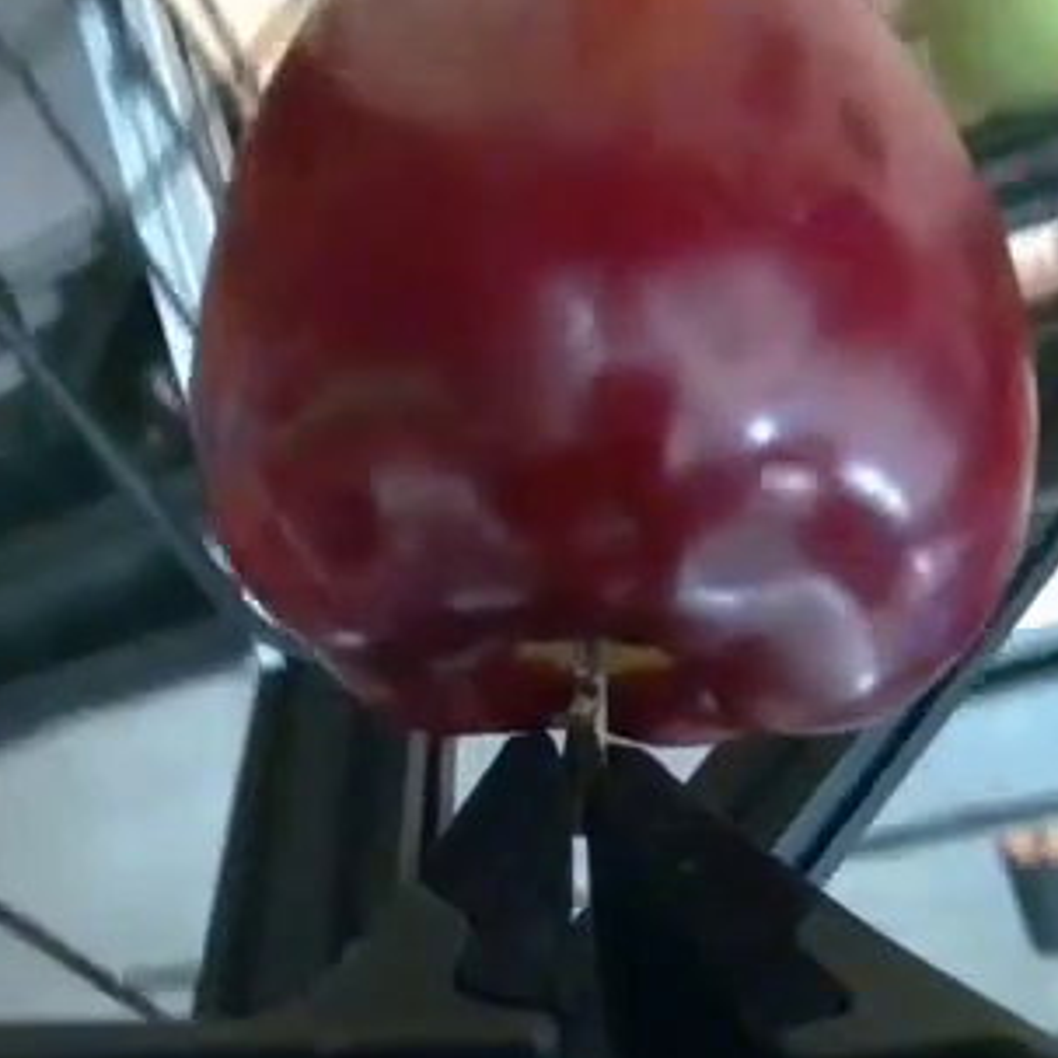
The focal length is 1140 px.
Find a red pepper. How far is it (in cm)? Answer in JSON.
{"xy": [605, 347], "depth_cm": 8.3}
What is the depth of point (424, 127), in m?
0.087
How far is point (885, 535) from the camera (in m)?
0.091
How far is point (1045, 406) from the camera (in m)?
0.193
